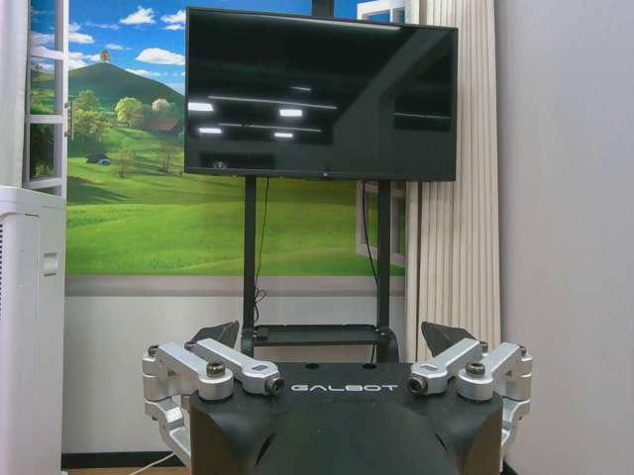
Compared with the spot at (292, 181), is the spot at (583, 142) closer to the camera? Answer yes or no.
yes
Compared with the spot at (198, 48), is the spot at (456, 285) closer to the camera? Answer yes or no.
no
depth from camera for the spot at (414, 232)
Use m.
roughly 1.50m
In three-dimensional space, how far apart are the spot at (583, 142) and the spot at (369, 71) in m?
roughly 0.71m
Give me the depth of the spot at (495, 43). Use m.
roughly 1.56m
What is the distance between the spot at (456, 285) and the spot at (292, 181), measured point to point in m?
roughly 0.76m
